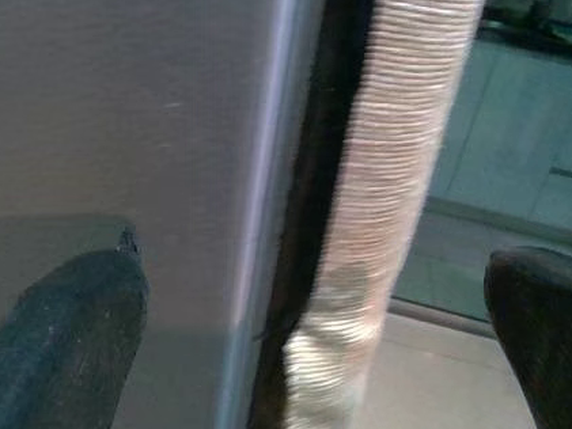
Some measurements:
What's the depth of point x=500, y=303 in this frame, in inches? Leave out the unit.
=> 3.8
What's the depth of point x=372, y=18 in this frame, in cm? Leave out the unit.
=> 10.7
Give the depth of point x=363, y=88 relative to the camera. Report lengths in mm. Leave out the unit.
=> 112
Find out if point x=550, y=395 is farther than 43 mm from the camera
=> yes
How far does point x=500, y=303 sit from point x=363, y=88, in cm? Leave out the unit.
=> 4.9
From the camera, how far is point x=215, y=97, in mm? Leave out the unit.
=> 120
